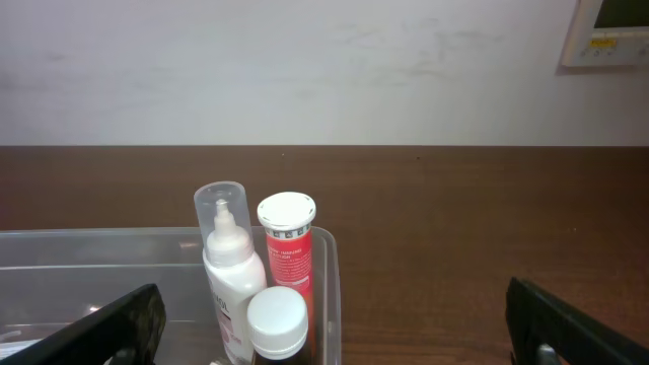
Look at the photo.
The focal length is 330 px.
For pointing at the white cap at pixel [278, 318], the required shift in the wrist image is down.
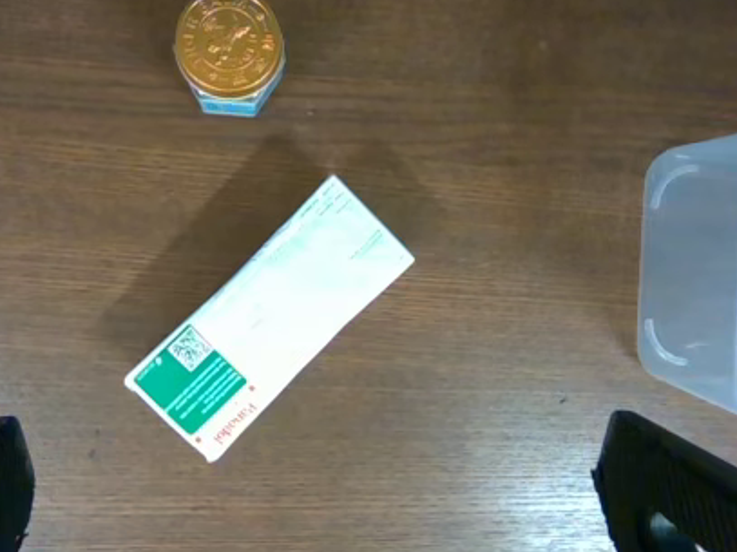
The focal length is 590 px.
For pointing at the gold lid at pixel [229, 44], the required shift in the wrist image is up.
